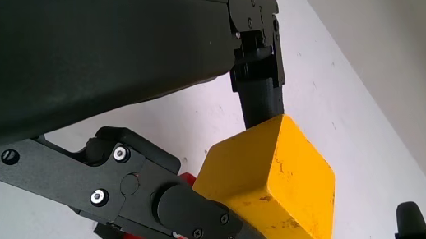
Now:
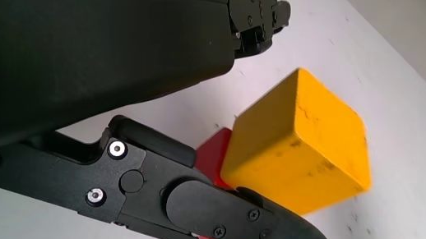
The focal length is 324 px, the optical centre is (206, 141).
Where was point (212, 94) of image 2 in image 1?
[186, 125]
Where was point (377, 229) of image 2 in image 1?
out of view
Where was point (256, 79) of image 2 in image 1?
[233, 115]
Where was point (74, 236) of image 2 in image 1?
out of view
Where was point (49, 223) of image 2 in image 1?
out of view
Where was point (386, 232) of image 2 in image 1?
out of view
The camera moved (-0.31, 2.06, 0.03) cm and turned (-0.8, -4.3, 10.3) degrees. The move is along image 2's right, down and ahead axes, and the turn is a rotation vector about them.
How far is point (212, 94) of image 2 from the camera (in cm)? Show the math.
Same point in image 1: (186, 125)
Lens distortion: small
Corrected for the turn = (186, 125) rotated by (0.8, 4.3, -10.3) degrees = (207, 122)
Disparity in y = 122 - 94 = 28 px
Pixels from centre = 122 - 141 = -19 px
Depth = (focal length * move down - pixels from centre * move ahead) / disparity = (324 * 2.06 - (-19) * 0.03) / 28 = (667.44 - (-0.57)) / 28 = 668.01 / 28 = 23.9 cm
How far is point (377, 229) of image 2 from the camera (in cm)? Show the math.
Same point in image 1: out of view, so can't triangulate
Depth ~ 30.5 cm
